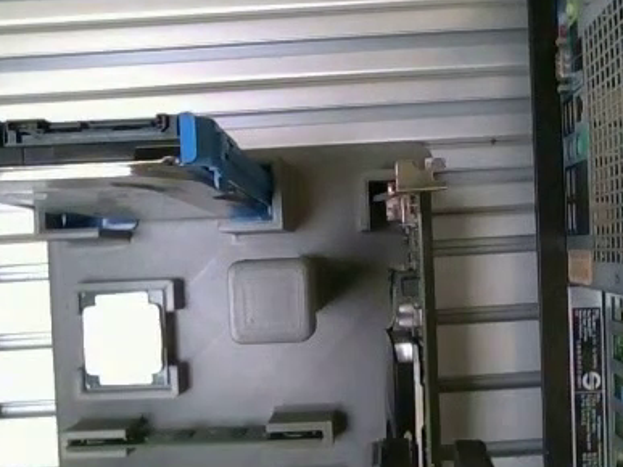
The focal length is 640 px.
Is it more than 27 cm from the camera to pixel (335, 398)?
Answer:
Yes
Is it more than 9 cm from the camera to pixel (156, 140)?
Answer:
Yes
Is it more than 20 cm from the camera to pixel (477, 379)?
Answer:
Yes
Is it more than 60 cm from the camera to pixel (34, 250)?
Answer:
No
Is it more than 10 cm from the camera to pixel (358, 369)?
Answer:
Yes
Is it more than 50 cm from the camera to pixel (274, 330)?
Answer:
No
